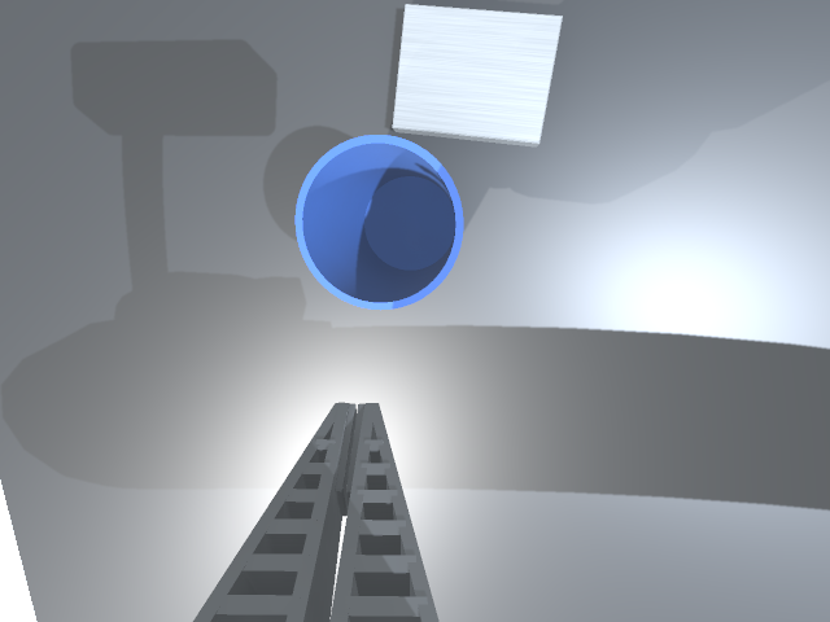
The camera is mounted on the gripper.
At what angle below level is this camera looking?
76 degrees
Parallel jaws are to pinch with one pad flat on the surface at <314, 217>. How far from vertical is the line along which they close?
89 degrees
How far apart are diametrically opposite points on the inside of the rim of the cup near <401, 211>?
1.9 inches
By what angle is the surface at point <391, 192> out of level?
0 degrees
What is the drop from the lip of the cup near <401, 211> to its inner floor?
2.7 inches
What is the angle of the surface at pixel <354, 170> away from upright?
2 degrees
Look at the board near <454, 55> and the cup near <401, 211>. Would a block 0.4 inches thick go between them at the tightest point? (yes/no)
yes
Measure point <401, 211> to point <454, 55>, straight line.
2.6 inches
